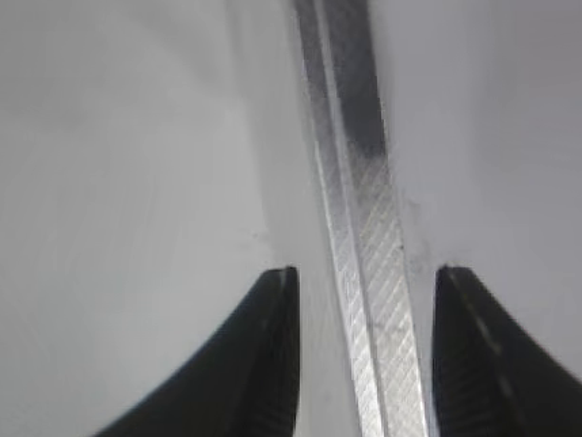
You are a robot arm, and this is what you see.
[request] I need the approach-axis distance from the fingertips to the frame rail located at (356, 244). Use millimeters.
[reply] 47
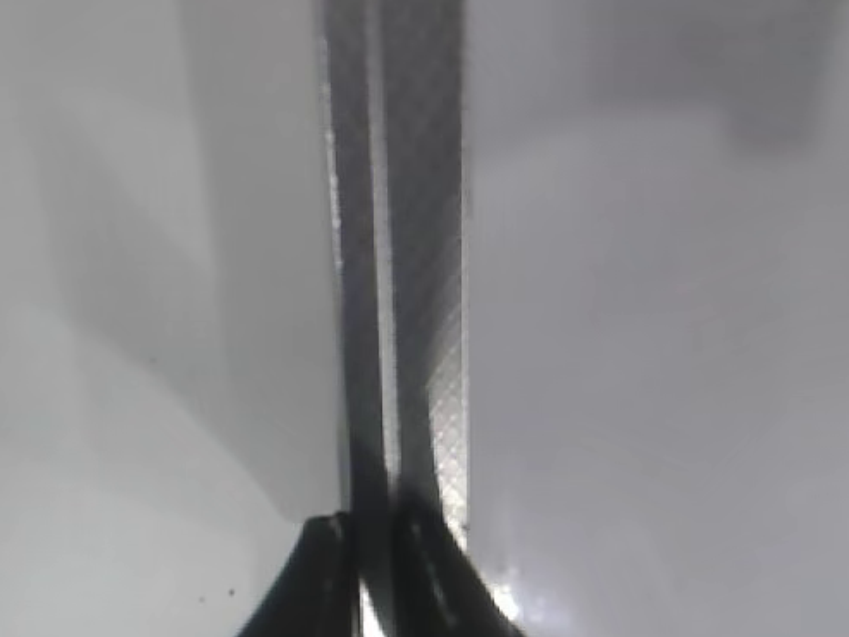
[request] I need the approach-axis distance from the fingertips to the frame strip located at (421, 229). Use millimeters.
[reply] 6
